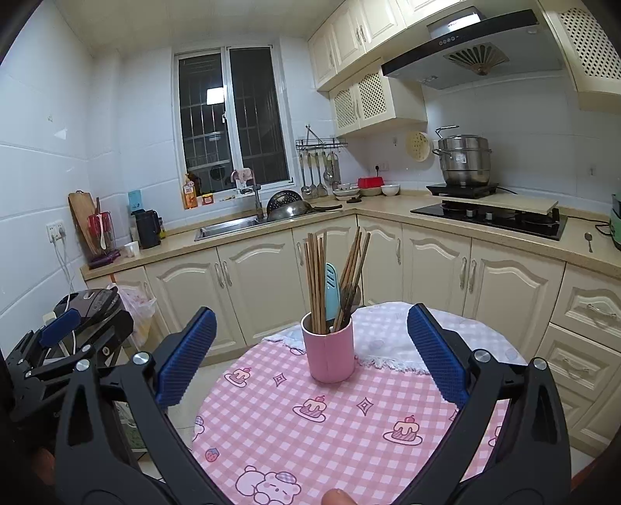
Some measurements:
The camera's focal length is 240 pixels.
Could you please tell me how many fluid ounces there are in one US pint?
There are 16 US fluid ounces in one US pint.
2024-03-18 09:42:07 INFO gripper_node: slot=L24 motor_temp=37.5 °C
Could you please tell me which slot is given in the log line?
Slot L24.
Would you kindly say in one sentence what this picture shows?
The picture shows a kitchen seen from behind a pair of black grippers with blue pads, with a pink container of utensils on a table in front of them.
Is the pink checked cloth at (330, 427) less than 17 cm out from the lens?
No.
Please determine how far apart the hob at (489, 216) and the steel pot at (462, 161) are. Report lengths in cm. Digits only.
30.9
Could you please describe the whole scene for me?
This is a kitchen with cream cabinets, a long countertop and a window with dark panes above the sink. In front is a table with a pink checked cloth and a pink container holding chopsticks and other utensils. Black gripper arms with blue pads reach in from both sides.
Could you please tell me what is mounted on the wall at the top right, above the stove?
It is a range hood.
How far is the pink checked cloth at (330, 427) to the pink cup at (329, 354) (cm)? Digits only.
11.7
